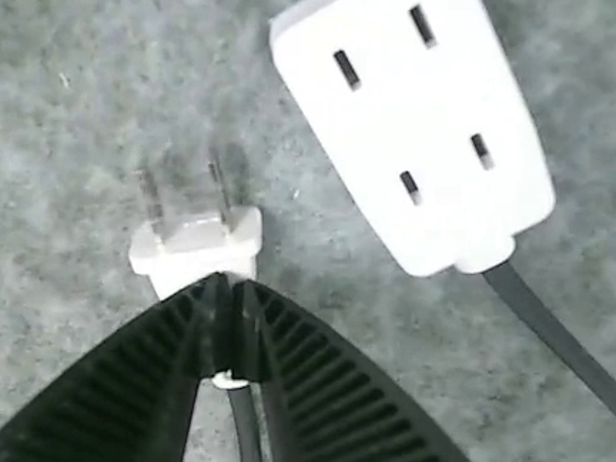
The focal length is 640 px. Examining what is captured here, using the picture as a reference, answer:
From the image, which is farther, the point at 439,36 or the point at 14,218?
the point at 14,218

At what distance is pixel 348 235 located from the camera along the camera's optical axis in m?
0.127

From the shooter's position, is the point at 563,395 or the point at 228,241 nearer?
the point at 228,241

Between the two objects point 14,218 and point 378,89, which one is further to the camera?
point 14,218

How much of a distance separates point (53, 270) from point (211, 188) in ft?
0.121

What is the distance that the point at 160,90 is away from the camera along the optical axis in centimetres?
11.1

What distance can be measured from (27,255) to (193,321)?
0.040 metres

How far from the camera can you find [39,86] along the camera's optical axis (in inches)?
4.33

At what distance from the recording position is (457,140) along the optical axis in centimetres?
9.9

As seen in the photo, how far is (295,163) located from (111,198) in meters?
0.036

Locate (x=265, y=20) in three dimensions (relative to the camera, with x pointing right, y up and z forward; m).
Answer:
(-0.007, 0.036, 0.107)

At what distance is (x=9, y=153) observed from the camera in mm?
115

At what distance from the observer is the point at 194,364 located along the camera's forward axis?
10.7 centimetres

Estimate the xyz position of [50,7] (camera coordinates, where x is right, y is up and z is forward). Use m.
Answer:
(-0.043, 0.037, 0.104)

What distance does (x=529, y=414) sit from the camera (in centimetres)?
15.1

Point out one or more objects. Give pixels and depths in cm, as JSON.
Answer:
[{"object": "white two-prong plug", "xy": [193, 238], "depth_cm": 11.8}, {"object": "white outlet socket", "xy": [417, 106], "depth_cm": 9.6}]

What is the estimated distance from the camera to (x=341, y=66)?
0.094m

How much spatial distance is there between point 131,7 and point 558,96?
76mm
